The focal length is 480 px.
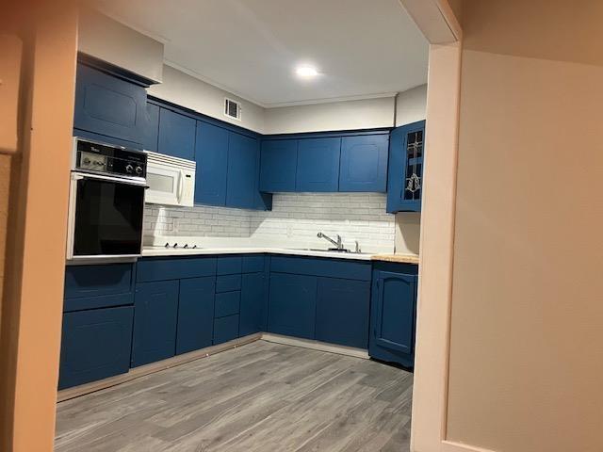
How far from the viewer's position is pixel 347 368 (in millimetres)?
3951

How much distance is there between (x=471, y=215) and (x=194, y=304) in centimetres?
242

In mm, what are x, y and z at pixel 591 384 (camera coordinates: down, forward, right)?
(705, 2121, 1286)

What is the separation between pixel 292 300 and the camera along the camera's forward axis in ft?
15.3

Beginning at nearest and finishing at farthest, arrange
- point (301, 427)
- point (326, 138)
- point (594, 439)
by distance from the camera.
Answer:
point (594, 439)
point (301, 427)
point (326, 138)

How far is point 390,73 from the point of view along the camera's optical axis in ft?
13.2

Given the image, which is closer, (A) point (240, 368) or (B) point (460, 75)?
(B) point (460, 75)

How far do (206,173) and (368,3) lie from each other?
2.30 meters

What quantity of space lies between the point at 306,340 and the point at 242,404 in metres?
1.68

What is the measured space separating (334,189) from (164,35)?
220 cm

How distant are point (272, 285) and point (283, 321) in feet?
1.20

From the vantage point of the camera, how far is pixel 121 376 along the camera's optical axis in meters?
3.31

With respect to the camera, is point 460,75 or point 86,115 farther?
point 86,115

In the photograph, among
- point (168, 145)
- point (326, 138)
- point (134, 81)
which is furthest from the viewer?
point (326, 138)

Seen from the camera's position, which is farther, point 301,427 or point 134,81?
point 134,81

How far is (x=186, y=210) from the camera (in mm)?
4695

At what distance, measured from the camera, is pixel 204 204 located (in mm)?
4629

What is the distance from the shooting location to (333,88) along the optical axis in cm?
454

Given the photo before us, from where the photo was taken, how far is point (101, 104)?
3.12m

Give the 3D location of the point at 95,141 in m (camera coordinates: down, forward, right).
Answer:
(-0.53, 3.01, -1.30)

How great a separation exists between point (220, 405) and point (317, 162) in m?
2.77

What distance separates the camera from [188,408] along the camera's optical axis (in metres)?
2.90

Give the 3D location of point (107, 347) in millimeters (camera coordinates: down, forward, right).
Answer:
(806, 3158, -1280)
